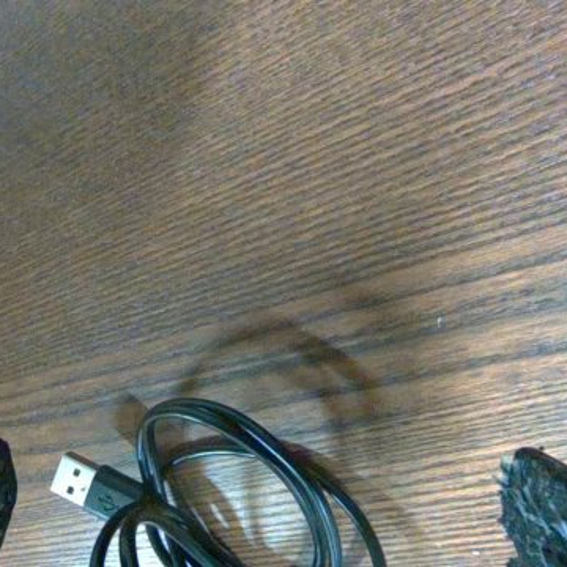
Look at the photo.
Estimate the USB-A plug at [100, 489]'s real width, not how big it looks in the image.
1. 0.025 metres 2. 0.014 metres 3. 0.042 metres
2
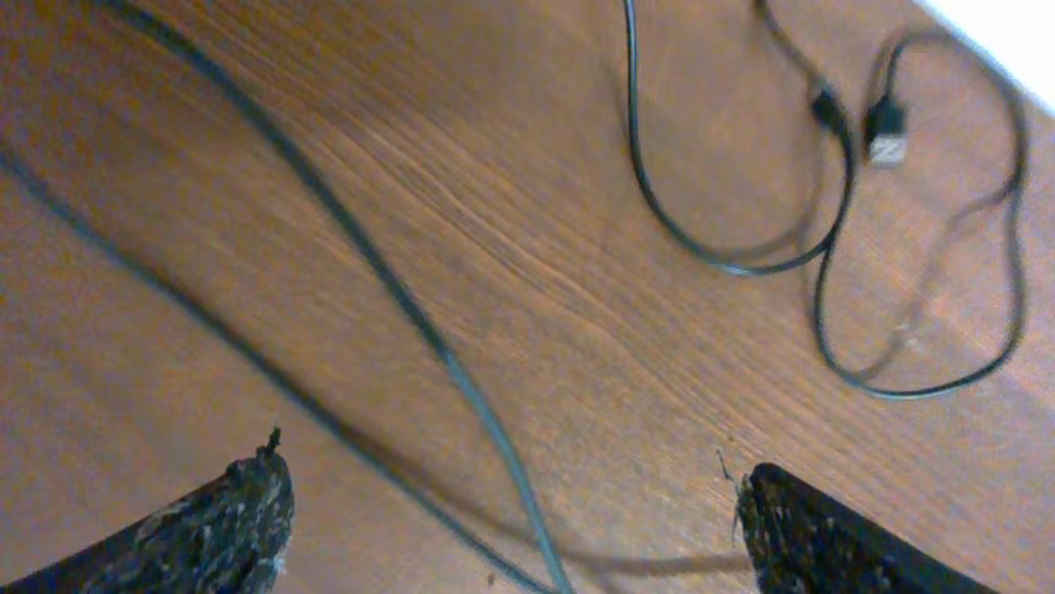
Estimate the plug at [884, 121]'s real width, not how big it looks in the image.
0.019 metres
